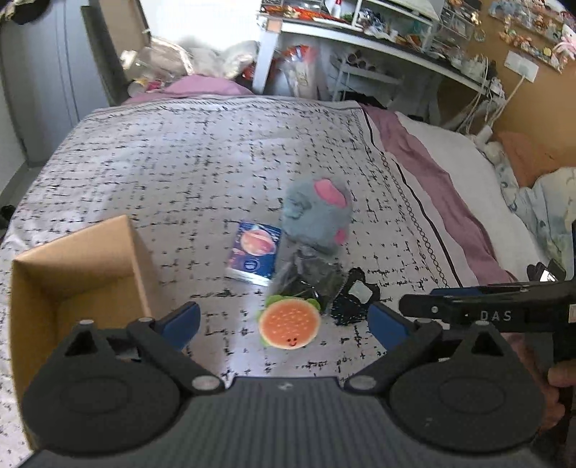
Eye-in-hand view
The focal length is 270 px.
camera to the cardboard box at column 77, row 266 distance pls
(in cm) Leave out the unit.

22.5

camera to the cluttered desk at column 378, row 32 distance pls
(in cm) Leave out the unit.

63.9

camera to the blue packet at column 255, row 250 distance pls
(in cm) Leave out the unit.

30.2

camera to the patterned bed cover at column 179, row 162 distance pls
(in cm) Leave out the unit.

43.3

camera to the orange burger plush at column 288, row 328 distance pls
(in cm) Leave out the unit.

23.9

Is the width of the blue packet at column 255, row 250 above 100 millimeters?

No.

